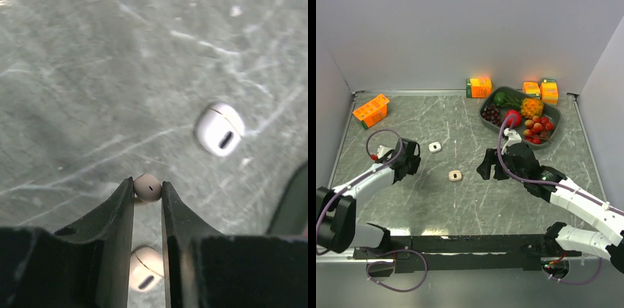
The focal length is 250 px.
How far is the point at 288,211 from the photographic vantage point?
42.4 centimetres

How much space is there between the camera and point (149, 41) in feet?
0.576

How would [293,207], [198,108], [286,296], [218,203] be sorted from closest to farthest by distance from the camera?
1. [286,296]
2. [198,108]
3. [218,203]
4. [293,207]

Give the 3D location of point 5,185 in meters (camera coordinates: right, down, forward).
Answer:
(-0.095, 0.020, 0.161)

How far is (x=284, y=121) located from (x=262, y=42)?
0.426 ft

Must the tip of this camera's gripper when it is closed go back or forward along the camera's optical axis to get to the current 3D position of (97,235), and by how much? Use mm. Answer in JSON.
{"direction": "back", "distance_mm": 78}

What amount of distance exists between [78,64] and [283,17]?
0.212m

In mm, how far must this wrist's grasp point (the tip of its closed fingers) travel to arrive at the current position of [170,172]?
98

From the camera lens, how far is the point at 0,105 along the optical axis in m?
0.141

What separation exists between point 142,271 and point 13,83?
0.145 metres

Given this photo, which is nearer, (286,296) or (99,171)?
(286,296)

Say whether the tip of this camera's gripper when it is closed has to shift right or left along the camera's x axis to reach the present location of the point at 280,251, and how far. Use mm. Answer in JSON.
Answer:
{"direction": "right", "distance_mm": 19}

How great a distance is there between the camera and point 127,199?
113 millimetres

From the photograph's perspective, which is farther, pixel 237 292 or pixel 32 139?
pixel 32 139

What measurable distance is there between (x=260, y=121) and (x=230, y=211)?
5.26 inches

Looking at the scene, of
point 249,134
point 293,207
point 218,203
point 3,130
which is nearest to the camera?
point 3,130

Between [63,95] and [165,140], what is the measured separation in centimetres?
9.7

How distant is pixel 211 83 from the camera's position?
22.7 cm

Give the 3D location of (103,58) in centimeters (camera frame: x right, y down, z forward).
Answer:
(-3.3, -6.2, 16.3)

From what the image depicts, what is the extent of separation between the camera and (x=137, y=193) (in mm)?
119

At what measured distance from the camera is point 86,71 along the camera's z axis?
161 millimetres

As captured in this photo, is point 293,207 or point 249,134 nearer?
point 249,134

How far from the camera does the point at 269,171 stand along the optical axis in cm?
36.8

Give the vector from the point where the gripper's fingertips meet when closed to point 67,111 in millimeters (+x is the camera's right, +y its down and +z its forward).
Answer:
(-54, -46, 15)

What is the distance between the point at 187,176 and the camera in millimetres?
263

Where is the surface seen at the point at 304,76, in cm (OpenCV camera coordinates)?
(19.1, -9.8, 31.3)

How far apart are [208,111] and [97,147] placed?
105 mm
